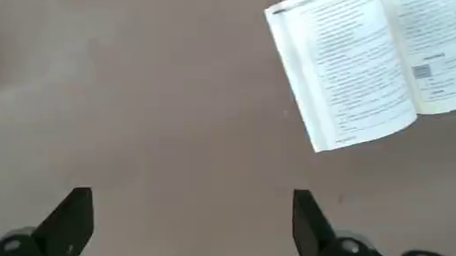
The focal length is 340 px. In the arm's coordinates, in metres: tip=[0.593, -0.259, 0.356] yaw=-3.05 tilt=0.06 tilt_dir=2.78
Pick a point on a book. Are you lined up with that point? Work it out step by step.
Book: at (385, 46)
Going straight down, the gripper lands at: (199, 81)
Gap right in the picture ≈ 0.270 m
Gap up in the picture ≈ 0.053 m
Picture right, in the arm's axes = (cos(yaw), sin(yaw)) = (cos(-3.05), sin(-3.05)) = (-0.996, -0.091)
Picture up, in the arm's axes = (-sin(yaw), cos(yaw)) = (0.091, -0.996)
Move = gap right · picture right + gap up · picture up = 0.270 · (-0.996, -0.091) + 0.053 · (0.091, -0.996) = (-0.264, -0.077) m
Target = tip + move = (0.593, -0.259) + (-0.264, -0.077) = (0.329, -0.336) m
Distance to move = √((-0.264)² + (-0.077)²) = 0.275 m
Lined up (within 0.02 m)? 0.275 ≥ 0.02, so no
